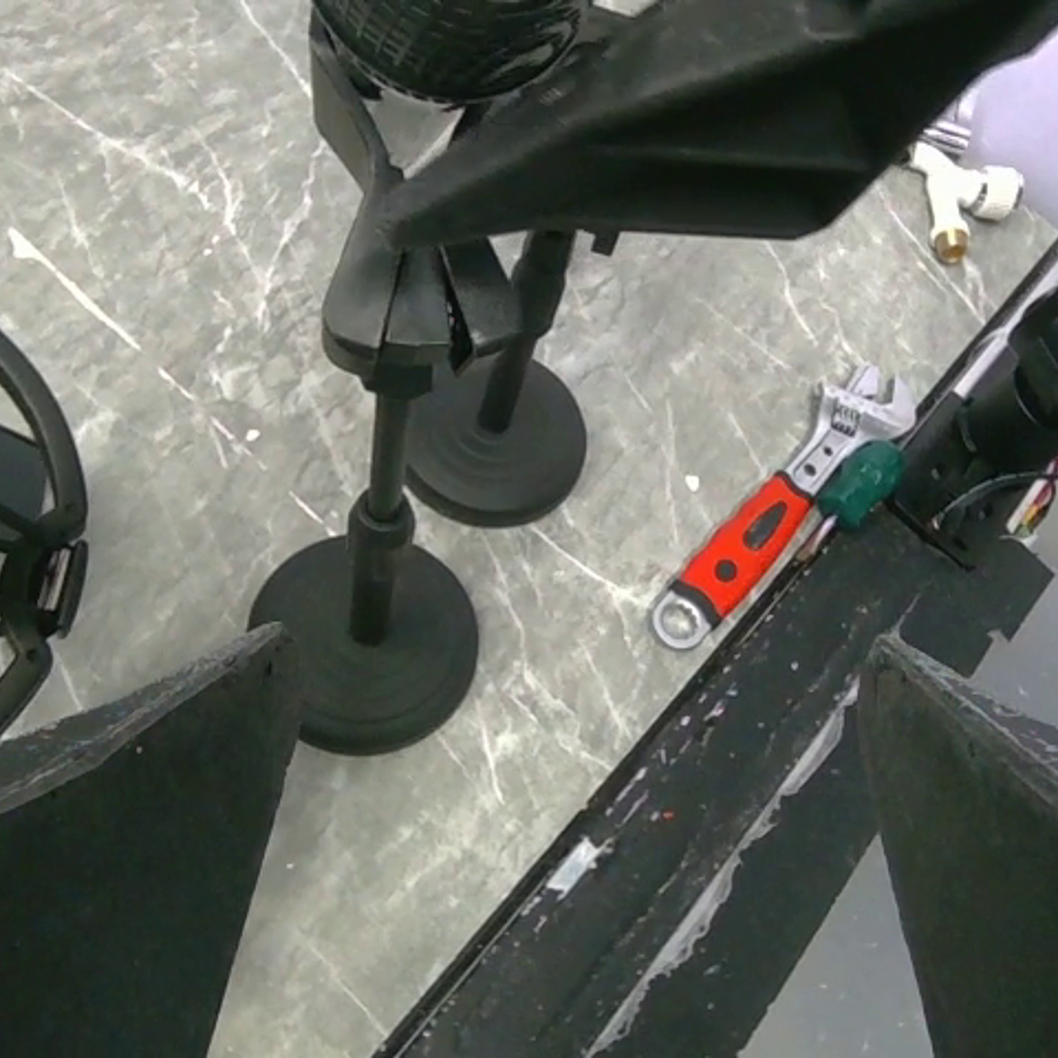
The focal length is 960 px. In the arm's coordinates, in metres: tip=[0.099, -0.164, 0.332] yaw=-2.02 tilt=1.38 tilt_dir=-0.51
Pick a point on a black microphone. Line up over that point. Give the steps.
Black microphone: pixel (446, 49)
Going straight down, the gripper lands at: (388, 893)
Error right in the picture: about -0.034 m (measured in the arm's xy plane; from this camera angle, the point appears right of the landing spot)
Error up in the picture: about 0.096 m
Picture right, in the arm's axes = (cos(yaw), sin(yaw)) = (cos(-2.02), sin(-2.02)) = (-0.434, -0.901)
Picture up, in the arm's axes = (-sin(yaw), cos(yaw)) = (0.901, -0.434)
Move = error right * picture right + error up * picture up = -0.034 * (-0.434, -0.901) + 0.096 * (0.901, -0.434) = (0.101, -0.011) m
New position = tip + move = (0.099, -0.164) + (0.101, -0.011) = (0.200, -0.175) m
Length of the move = sqrt(0.101^2 + (-0.011)^2) = 0.102 m
Lined up to begin with (within 0.02 m)? 0.102 >= 0.02, so no
